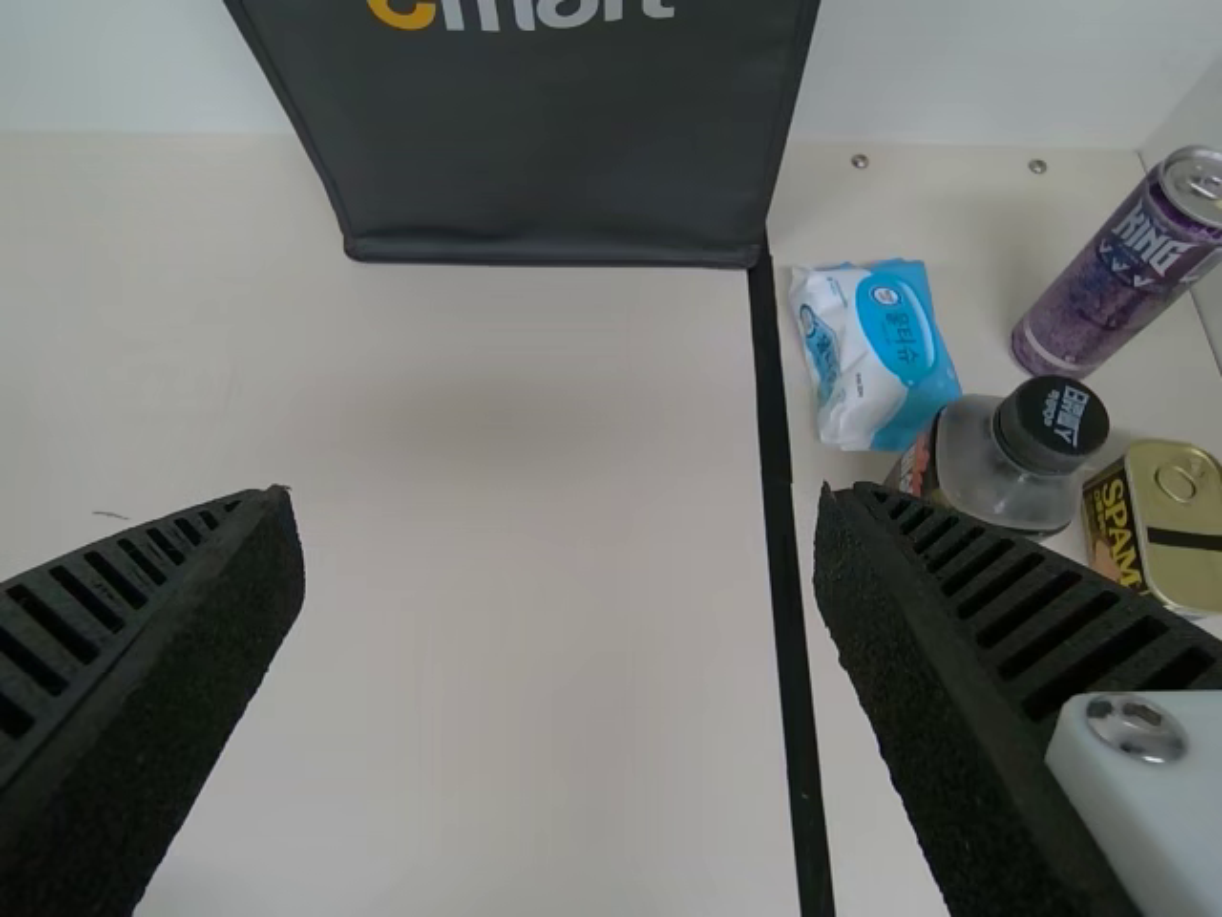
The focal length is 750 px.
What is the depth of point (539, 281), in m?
0.531
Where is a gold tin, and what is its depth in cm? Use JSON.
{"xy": [1152, 507], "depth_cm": 42.0}
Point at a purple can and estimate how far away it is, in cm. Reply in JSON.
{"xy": [1156, 247], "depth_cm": 38.9}
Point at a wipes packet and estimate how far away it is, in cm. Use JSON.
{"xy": [881, 363], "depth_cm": 44.9}
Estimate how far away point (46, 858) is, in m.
0.060
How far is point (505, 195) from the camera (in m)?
0.490
